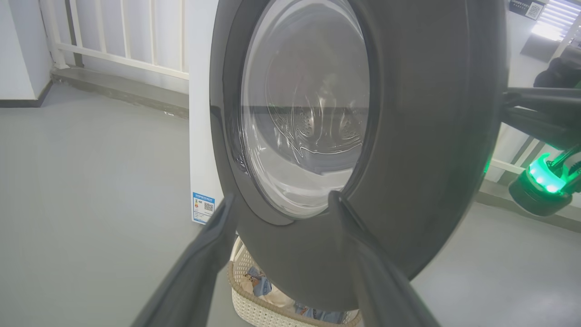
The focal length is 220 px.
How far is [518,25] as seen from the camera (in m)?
0.34

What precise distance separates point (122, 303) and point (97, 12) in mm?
1757

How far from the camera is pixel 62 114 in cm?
112.6

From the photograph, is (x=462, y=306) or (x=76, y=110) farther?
(x=76, y=110)

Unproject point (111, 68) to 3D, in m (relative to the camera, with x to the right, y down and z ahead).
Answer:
(-1.288, -0.767, 1.537)

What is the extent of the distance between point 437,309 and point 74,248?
101.9 centimetres

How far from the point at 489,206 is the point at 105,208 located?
6.081ft

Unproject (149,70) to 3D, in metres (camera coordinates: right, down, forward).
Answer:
(-0.995, -0.734, 1.519)

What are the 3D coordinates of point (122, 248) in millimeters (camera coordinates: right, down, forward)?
(-457, 198, 588)

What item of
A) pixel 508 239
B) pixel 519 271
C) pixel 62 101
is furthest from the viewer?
pixel 62 101

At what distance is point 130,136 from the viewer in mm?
1088

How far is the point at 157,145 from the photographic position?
42.49 inches

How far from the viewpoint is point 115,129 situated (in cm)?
112.3

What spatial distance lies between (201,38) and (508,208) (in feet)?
5.84

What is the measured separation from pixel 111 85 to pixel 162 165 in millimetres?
976

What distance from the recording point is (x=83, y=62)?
1546 millimetres

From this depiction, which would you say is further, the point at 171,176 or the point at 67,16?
the point at 67,16

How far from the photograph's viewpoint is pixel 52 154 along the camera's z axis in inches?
33.33

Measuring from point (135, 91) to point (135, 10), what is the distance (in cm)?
47.5

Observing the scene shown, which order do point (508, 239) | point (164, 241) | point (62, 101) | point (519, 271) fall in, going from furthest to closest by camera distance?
point (62, 101), point (508, 239), point (519, 271), point (164, 241)

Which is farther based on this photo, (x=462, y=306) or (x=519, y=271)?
(x=519, y=271)

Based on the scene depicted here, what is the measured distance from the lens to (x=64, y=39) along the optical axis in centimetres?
143.8

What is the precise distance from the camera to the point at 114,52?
141.7 cm
